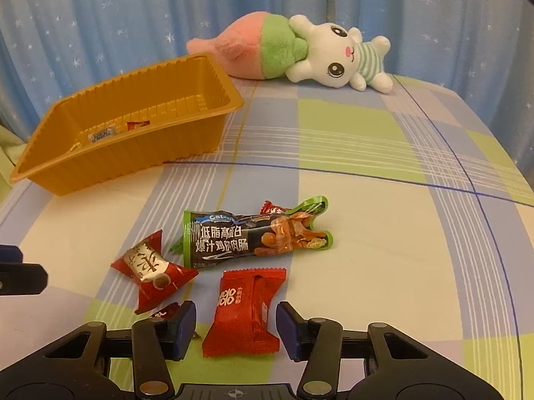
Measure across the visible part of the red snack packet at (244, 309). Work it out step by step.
Real span: about 5.5 cm
Edges: (240, 353), (248, 269)
Apparent span = sqrt((248 - 240)^2 + (353 - 269)^2) = 84 px
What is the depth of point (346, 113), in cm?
35.4
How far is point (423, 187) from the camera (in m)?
0.25
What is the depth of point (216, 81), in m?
0.31
